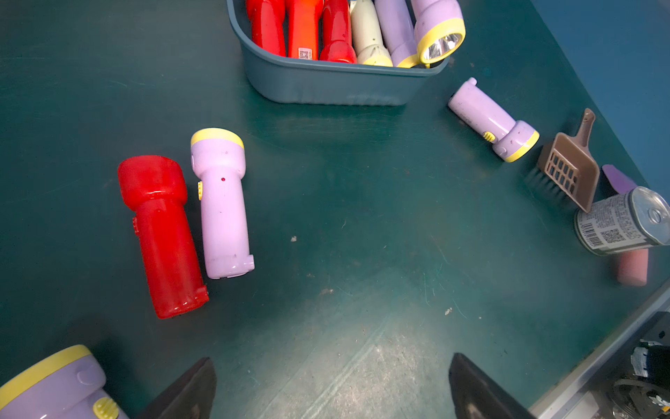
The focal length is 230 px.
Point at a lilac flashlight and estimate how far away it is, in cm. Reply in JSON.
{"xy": [513, 136], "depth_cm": 30.6}
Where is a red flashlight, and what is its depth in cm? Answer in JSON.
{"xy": [152, 182], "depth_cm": 17.9}
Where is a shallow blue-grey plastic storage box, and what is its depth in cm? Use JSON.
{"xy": [291, 80], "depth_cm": 22.7}
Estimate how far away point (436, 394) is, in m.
0.232
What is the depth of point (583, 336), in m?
0.294
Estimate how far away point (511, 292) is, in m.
0.284
